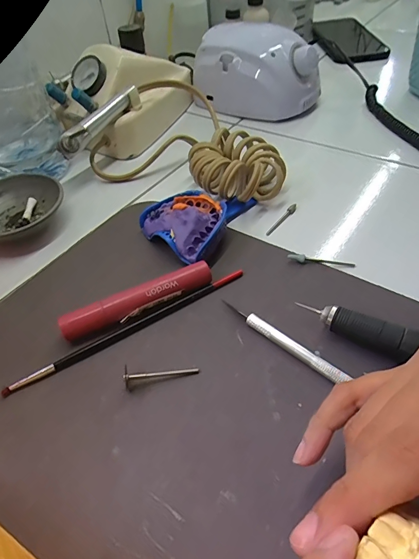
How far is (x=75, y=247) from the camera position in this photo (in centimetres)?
31.9

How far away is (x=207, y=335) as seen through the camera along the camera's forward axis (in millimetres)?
243

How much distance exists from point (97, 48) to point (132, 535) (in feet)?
1.425

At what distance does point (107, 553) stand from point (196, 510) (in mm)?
43

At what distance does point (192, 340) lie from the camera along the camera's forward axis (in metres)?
0.241

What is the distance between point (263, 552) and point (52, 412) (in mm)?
134

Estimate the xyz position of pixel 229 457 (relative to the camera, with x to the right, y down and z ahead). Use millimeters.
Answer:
(10, 92, 192)

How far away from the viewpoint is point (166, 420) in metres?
0.207

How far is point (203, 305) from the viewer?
259 millimetres

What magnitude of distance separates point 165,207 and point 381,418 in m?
0.236

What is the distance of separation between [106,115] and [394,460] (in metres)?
0.377

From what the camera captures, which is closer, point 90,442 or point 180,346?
point 90,442

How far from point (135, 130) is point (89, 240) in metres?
0.148

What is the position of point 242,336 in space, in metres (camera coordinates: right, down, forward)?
(0.021, 0.037, 0.241)

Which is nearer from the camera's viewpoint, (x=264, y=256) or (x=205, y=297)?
(x=205, y=297)

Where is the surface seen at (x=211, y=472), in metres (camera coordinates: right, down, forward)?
(0.001, 0.097, 0.188)

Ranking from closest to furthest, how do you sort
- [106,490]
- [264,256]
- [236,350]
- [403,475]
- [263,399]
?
[403,475] < [106,490] < [263,399] < [236,350] < [264,256]

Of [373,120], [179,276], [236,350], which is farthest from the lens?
[373,120]

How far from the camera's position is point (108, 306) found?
0.245m

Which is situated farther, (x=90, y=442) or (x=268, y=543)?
(x=90, y=442)

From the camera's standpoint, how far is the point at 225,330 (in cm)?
24.6

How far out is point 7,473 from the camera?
19.5 centimetres

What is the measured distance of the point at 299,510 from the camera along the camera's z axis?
0.173 m
